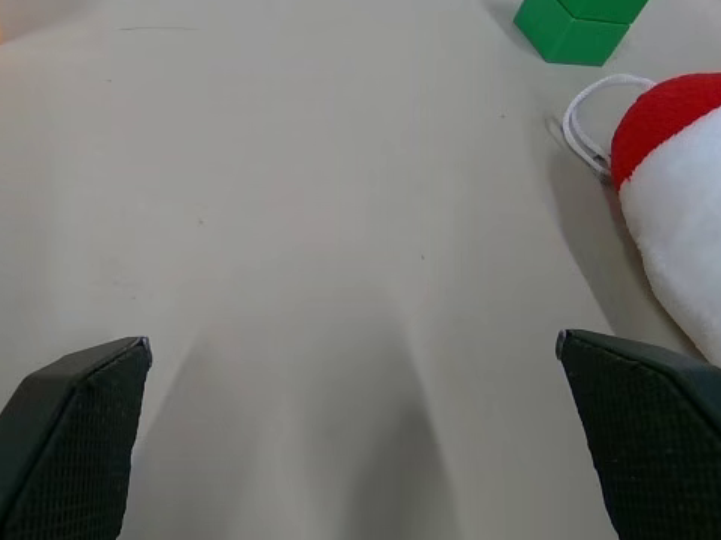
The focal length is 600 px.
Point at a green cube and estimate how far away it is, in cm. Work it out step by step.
Location: (563, 38)
Edges: (519, 9), (609, 54)
Size in pixels = sqrt((609 - 519)^2 + (54 - 9)^2) = 101 px
True size: about 4.2 cm
Depth = focal length * true size / size in pixels = 600 * 4.2 / 101 = 25.0 cm
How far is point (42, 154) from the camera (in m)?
0.148
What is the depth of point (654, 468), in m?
0.074
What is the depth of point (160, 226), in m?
0.143
